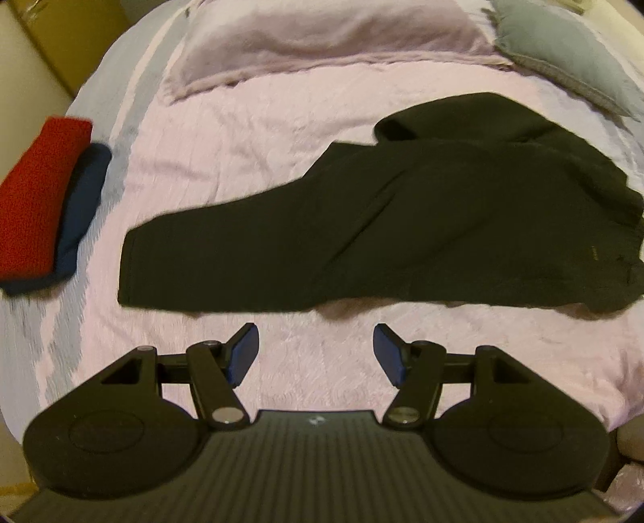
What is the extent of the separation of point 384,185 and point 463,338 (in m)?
0.181

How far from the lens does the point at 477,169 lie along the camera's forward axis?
33.4cm

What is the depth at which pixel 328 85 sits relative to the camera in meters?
0.445

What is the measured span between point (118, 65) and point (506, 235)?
2.871ft

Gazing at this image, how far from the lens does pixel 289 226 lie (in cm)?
33.4

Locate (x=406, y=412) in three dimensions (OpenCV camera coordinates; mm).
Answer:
(21, 36, 61)

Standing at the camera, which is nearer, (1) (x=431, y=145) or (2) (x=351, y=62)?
(1) (x=431, y=145)

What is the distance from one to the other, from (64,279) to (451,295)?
522 millimetres

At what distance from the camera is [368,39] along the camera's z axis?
0.459 meters

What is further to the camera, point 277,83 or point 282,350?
point 277,83

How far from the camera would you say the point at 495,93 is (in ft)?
1.335

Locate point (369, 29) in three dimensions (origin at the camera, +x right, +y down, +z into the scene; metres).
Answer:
(0.101, -0.436, 0.445)

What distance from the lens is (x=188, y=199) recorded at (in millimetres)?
371

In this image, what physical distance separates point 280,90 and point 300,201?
23.8 cm

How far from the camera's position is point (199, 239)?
0.342 metres

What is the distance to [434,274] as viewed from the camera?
0.305 m

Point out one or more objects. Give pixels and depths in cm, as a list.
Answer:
- pink-and-grey bedspread (281,120): 40.8 cm
